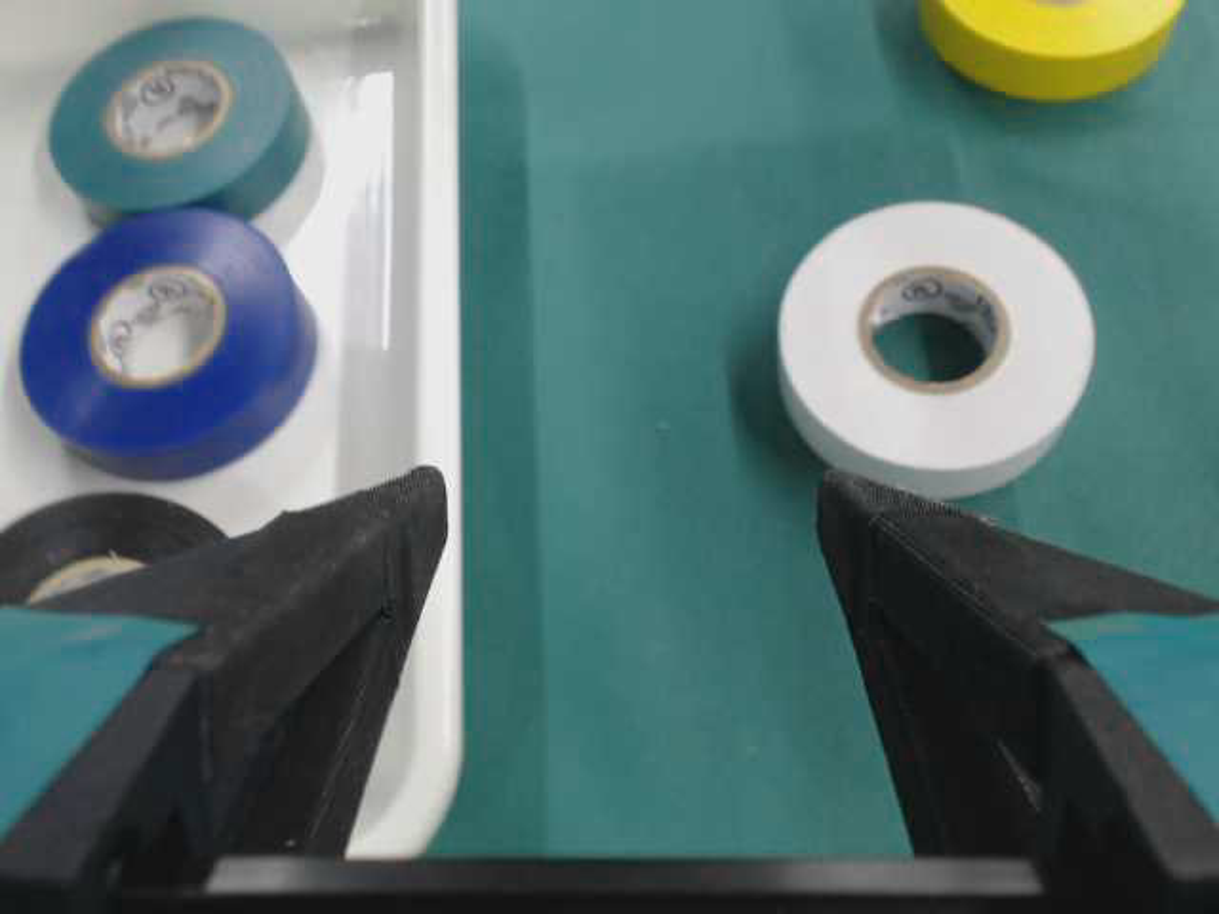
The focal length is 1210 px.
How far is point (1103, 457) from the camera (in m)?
0.299
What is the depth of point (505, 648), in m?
0.294
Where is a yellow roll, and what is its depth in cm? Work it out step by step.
Position in the image: (1031, 48)
Opposite edges: (938, 50), (1162, 50)
Size in pixels = 1162 − 938 = 224 px
Actual size ≈ 6.1 cm
Depth = focal length × actual size ÷ size in pixels = 1210 × 6.1 ÷ 224 = 33.0 cm
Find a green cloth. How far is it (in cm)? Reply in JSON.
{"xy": [661, 151], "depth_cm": 35.5}
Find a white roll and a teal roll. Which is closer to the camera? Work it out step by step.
White roll: at (941, 438), depth ≈ 28.6 cm
Teal roll: at (187, 115), depth ≈ 36.9 cm
Comparison: 28.6 < 36.9
Closer to the camera: white roll
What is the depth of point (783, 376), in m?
0.302
